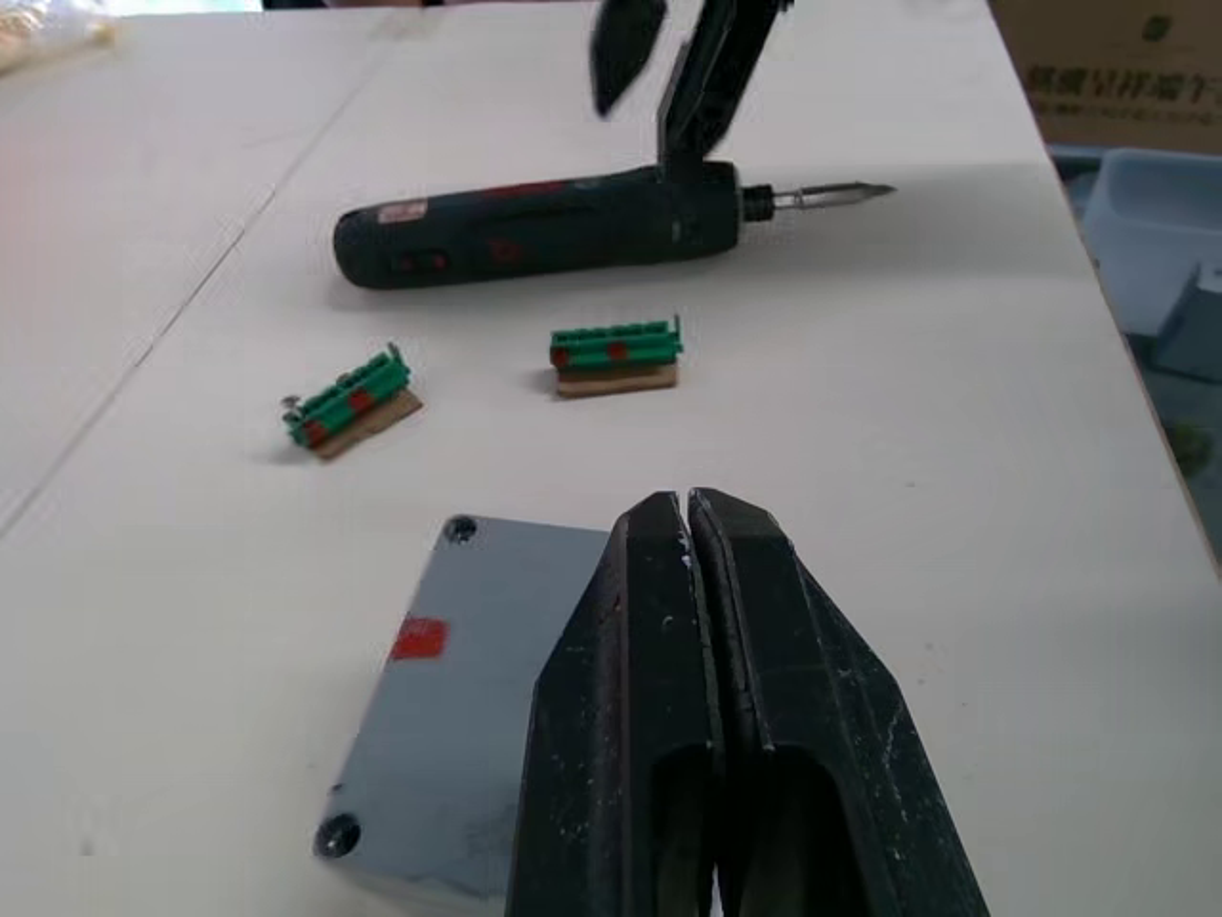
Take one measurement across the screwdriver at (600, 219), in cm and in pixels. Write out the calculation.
Real span ≈ 24.9 cm
Endpoints: (334, 248), (892, 189)
Span in the image = sqrt((892 - 334)^2 + (248 - 189)^2) = 561 px
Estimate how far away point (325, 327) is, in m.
0.314
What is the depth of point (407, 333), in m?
0.306
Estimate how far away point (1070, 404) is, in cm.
25.2
